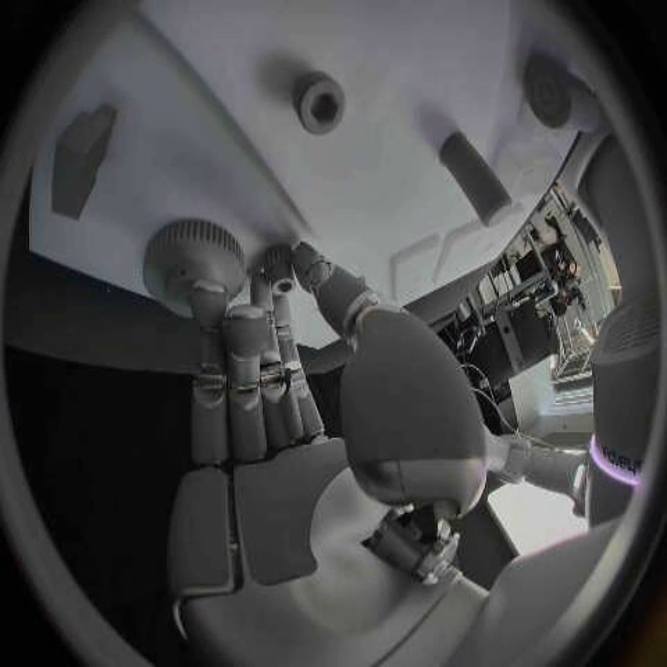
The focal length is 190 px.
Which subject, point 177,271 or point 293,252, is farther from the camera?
point 293,252

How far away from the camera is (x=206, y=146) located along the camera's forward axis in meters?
0.048

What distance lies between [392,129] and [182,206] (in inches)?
3.81

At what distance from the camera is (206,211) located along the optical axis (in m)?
0.071

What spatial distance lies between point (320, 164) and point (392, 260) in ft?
0.399

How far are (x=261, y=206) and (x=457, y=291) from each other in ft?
1.535

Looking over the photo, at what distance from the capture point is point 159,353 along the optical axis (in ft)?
0.554

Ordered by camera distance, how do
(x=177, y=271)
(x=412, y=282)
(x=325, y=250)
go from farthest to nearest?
(x=412, y=282) > (x=325, y=250) > (x=177, y=271)

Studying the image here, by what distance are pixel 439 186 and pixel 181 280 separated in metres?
0.158

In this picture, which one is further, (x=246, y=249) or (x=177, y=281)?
(x=246, y=249)

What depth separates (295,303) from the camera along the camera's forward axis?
182 millimetres

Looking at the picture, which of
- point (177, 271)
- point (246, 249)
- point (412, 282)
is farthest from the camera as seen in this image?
point (412, 282)

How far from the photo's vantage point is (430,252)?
166 millimetres

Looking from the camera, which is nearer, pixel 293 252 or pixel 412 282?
pixel 293 252

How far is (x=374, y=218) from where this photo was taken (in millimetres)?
110

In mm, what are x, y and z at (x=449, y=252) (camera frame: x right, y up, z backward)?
(137, 73, -178)

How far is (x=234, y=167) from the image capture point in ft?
0.198

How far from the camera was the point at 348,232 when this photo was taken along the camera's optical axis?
115 millimetres

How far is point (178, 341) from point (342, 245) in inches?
7.26

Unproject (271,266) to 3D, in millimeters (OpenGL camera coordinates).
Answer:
(-34, 33, -110)

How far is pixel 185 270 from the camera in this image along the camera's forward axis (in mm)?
74

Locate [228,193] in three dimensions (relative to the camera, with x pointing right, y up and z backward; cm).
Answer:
(-4.5, 5.1, -6.9)

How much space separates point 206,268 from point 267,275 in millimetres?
40
